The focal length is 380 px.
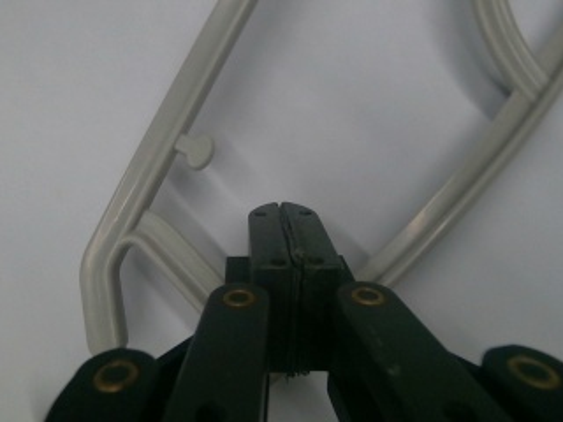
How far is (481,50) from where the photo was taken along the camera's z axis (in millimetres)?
127

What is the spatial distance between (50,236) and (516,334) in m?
0.137

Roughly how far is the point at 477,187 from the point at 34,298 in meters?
0.135

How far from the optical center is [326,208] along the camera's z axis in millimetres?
116

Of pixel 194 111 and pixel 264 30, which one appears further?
pixel 264 30

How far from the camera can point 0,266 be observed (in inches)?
4.48

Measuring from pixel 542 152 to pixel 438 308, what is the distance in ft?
0.184

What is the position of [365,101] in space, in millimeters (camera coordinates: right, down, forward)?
(26, -35, 124)

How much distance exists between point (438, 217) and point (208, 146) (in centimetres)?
6.3

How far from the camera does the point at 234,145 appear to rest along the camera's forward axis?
122 millimetres

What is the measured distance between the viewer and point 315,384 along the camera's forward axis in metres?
0.093

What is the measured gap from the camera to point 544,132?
0.391 feet

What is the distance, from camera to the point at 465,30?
0.129m

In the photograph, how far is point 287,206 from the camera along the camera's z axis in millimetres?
98

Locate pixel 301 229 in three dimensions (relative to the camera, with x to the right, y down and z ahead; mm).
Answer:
(4, 4, 85)

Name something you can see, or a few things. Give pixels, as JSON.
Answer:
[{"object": "hanger", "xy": [146, 167]}]

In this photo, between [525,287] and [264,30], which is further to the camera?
[264,30]
